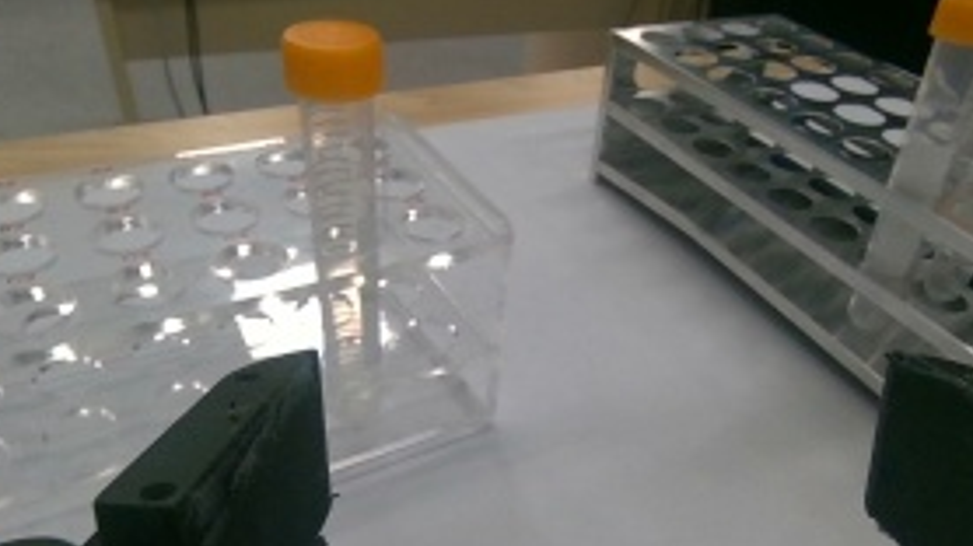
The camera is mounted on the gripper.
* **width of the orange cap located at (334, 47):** 0.8 in
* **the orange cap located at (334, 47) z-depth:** 6.1 in
